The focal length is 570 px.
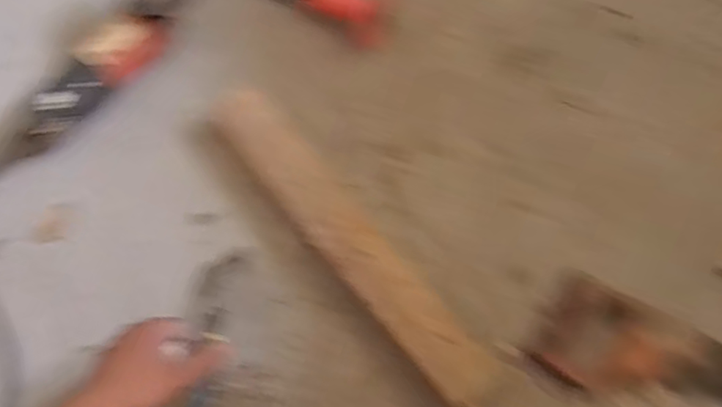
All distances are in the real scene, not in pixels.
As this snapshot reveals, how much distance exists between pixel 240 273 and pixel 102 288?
0.520ft

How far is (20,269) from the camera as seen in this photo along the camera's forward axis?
596 millimetres

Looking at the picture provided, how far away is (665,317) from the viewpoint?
58.4 cm

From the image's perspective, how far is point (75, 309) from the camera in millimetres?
592

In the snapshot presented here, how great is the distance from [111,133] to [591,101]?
0.575 metres

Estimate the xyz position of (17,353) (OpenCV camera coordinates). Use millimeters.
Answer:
(-357, 156, 570)

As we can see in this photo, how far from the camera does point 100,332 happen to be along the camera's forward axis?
586 mm

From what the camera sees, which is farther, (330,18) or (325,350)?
(330,18)

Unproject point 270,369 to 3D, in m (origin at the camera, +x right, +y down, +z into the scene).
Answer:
(-0.091, 0.166, 0.571)

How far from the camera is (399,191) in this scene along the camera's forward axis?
2.076ft

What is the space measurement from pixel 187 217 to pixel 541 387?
405 mm

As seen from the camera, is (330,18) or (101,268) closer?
(101,268)

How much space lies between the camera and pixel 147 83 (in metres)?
0.636

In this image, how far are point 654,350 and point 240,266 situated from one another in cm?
41.7

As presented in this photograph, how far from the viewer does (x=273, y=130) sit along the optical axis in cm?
61.7

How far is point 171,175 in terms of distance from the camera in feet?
2.034

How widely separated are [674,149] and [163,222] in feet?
1.964

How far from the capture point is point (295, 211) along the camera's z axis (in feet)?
1.978

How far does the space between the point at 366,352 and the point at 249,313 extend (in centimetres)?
12.4

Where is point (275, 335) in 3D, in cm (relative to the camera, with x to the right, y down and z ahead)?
(-8.7, 13.3, 57.6)
